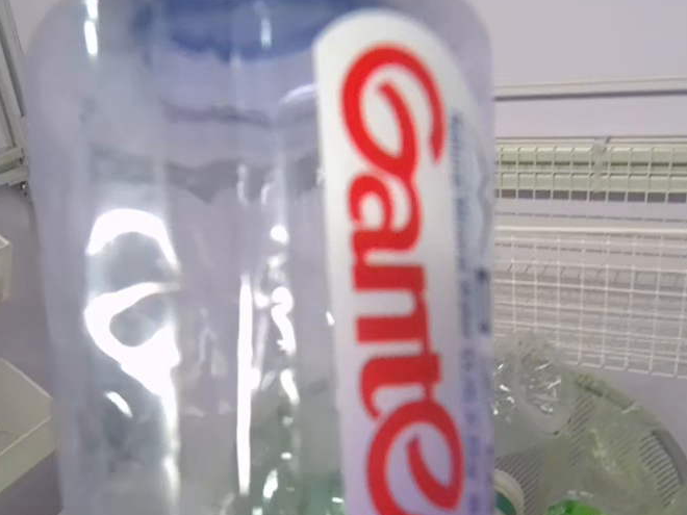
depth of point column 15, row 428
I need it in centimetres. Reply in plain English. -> The z-distance from the camera to point column 15, row 428 is 74.3 centimetres.
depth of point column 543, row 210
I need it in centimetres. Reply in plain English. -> The z-distance from the camera to point column 543, row 210 is 58.2 centimetres.
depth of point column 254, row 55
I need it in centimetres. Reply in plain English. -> The z-distance from the camera to point column 254, row 55 is 7.1 centimetres.
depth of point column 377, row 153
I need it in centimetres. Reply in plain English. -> The z-distance from the camera to point column 377, row 153 is 6.9 centimetres.
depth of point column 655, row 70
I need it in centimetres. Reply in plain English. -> The z-distance from the camera to point column 655, row 70 is 51.7 centimetres.
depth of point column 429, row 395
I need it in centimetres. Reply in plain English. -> The z-distance from the camera to point column 429, row 395 is 6.8 centimetres.
